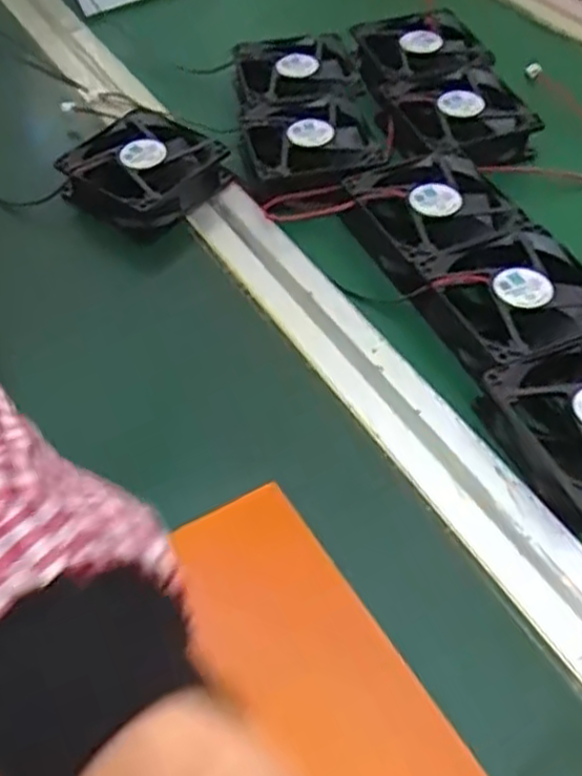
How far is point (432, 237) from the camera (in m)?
0.432
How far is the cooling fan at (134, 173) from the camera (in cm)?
47.6
